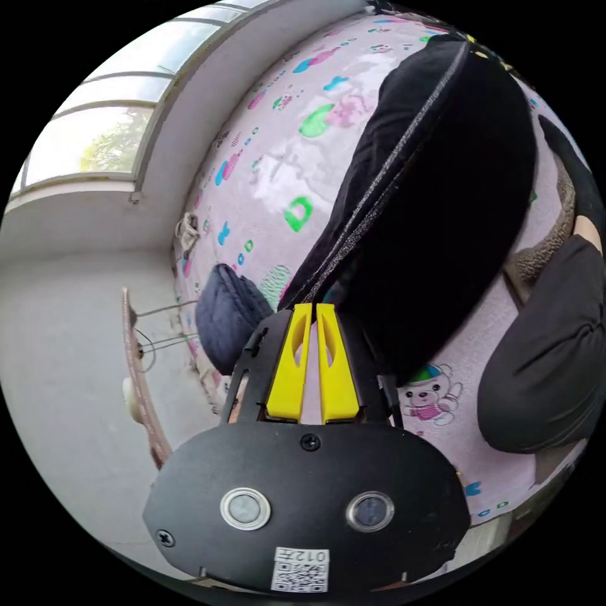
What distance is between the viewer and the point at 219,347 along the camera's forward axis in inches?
14.62
